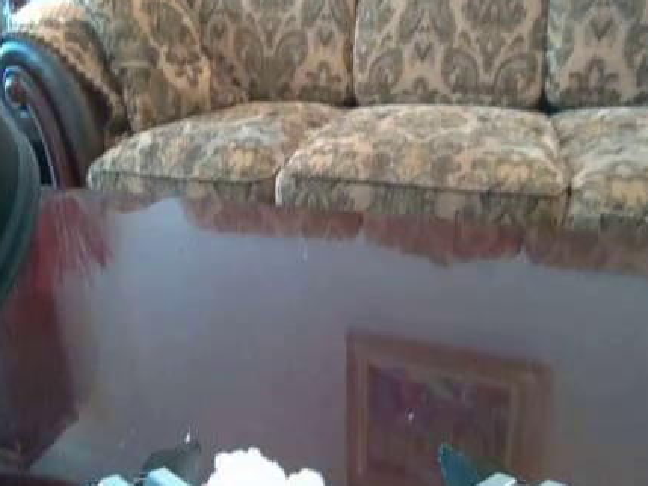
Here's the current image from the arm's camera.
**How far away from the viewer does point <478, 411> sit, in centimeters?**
33.4cm

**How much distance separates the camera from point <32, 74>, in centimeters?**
124.6cm

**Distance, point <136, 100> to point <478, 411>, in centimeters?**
120.3cm

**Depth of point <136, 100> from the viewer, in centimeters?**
130.4cm

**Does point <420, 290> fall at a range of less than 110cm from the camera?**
yep

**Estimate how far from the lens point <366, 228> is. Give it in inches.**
24.7in

